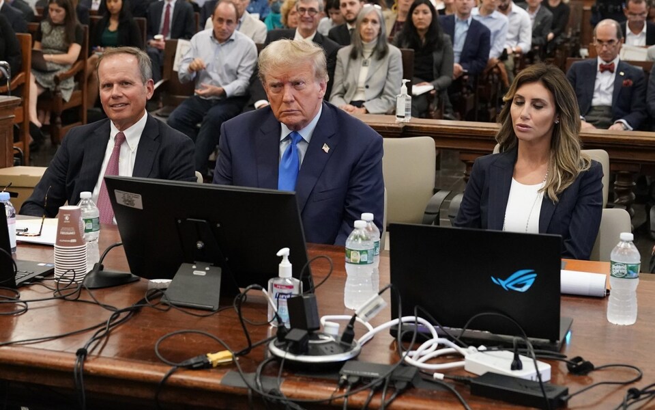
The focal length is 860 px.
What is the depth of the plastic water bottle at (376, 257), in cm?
240.1
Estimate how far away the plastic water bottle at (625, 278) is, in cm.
218.8
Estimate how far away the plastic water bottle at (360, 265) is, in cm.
226.8
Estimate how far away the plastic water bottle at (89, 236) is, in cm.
262.1
